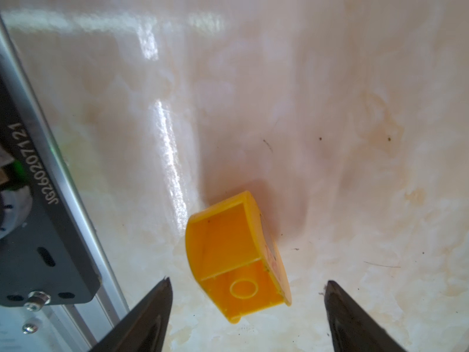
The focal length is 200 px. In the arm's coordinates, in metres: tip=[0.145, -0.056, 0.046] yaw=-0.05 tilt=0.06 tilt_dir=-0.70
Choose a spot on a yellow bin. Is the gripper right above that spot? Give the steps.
Yellow bin: at (232, 252)
Spot straight below the gripper: (243, 286)
Gap right in the picture ≈ -0.005 m
Gap up in the picture ≈ 0.021 m
Picture right, in the arm's axes = (cos(yaw), sin(yaw)) = (cos(-0.05), sin(-0.05)) = (0.999, -0.050)
Picture up, in the arm's axes = (-sin(yaw), cos(yaw)) = (0.050, 0.999)
Move = gap right × picture right + gap up × picture up = -0.005 × (0.999, -0.050) + 0.021 × (0.050, 0.999) = (-0.004, 0.021) m
Target = tip + move = (0.145, -0.056) + (-0.004, 0.021) = (0.141, -0.035) m
Distance to move = √((-0.004)² + 0.021²) = 0.021 m
Lined up (within 0.02 m)? 0.021 ≥ 0.02, so no
